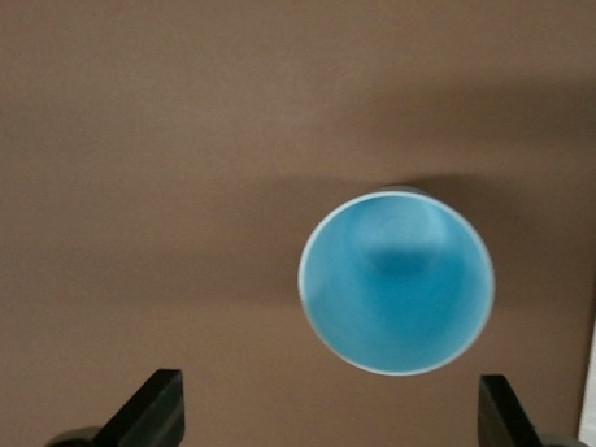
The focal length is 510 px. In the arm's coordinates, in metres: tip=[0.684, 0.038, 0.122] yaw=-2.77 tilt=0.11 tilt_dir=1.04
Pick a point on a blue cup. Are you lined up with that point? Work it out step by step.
Blue cup: pixel (395, 269)
Where the gripper would land: (353, 321)
Error right in the image: about 0.017 m
Error up in the image: about 0.007 m
Image right, in the arm's axes = (cos(yaw), sin(yaw)) = (cos(-2.77), sin(-2.77)) = (-0.932, -0.363)
Image up, in the arm's axes = (-sin(yaw), cos(yaw)) = (0.363, -0.932)
Move = error right * image right + error up * image up = 0.017 * (-0.932, -0.363) + 0.007 * (0.363, -0.932) = (-0.013, -0.013) m
New position = tip + move = (0.684, 0.038) + (-0.013, -0.013) = (0.671, 0.025) m
Length of the move = sqrt((-0.013)^2 + (-0.013)^2) = 0.018 m
Lined up (within 0.02 m)? 0.018 < 0.02, so yes
